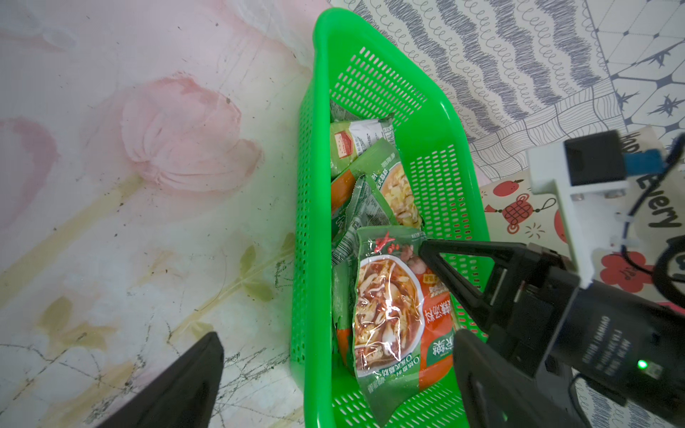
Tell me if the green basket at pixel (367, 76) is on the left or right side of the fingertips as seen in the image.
right
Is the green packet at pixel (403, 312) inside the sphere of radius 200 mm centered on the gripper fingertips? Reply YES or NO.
YES.
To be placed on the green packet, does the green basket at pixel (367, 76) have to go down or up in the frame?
down
